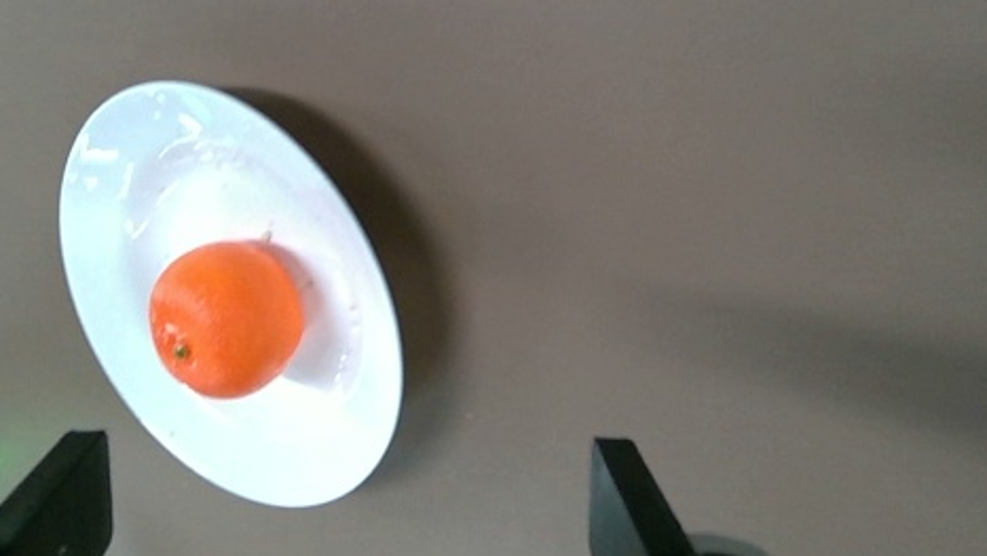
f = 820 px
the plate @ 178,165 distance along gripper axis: 10.3 inches
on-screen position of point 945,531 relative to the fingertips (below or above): below
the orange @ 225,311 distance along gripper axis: 8.0 inches
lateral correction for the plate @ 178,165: left
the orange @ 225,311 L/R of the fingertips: left
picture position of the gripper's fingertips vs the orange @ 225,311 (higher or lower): lower
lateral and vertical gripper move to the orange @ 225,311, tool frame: 2.8 inches left and 1.3 inches down
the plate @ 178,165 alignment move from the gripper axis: 4.2 inches left and 1.0 inches up
